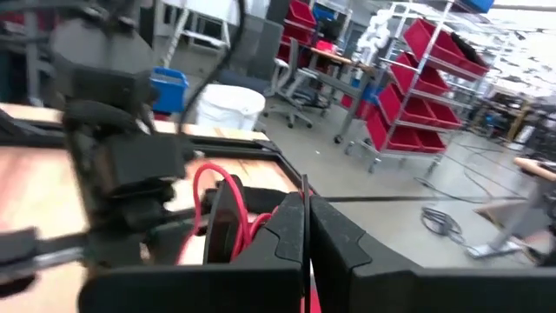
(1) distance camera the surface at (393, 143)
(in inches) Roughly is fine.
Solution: Around 118 in.
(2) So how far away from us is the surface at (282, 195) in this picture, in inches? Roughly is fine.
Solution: Its depth is about 21 in.
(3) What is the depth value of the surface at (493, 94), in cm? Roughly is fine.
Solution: Looks like 490 cm.
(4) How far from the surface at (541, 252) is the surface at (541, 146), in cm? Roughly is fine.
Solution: I'd say 311 cm.
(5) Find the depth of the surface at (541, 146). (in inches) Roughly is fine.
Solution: It's 178 in away.
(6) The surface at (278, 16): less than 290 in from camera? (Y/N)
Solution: Y
